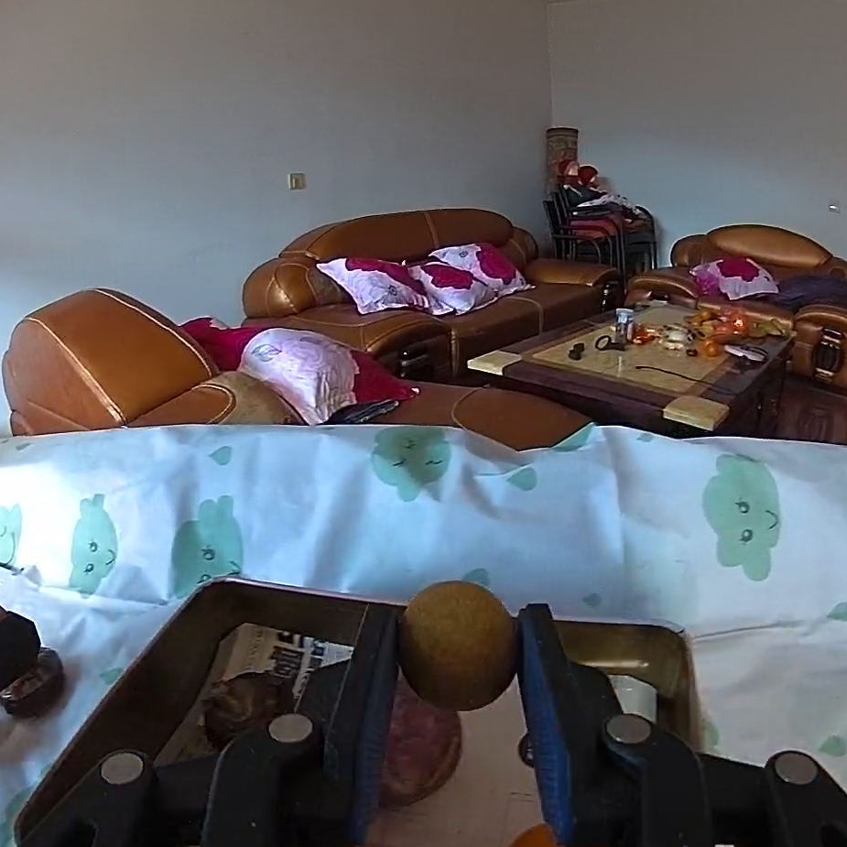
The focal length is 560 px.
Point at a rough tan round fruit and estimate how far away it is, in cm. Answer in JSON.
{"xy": [458, 636], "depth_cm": 10.8}
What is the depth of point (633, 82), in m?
3.432
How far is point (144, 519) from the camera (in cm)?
29.4
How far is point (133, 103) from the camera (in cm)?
173.3
